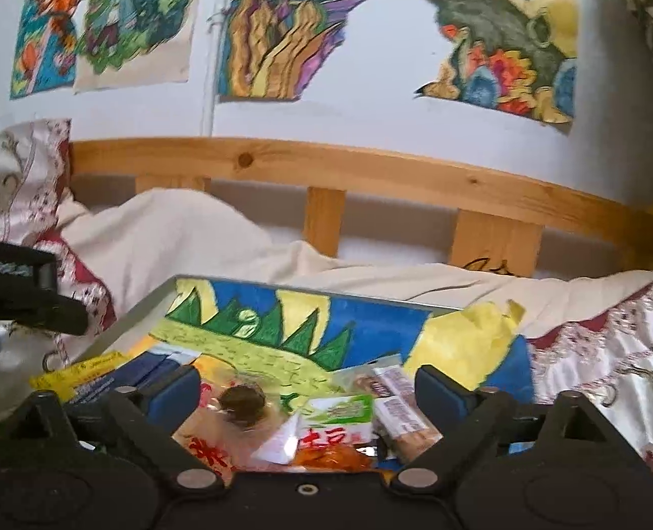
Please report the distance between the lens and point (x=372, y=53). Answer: 46.4 centimeters.
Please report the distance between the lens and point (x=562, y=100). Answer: 43.2 centimeters.
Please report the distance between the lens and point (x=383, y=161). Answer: 43.8 centimeters.
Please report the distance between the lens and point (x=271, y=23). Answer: 46.8 centimeters.
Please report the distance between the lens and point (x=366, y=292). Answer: 39.2 centimeters.
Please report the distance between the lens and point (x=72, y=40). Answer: 50.5 centimeters.
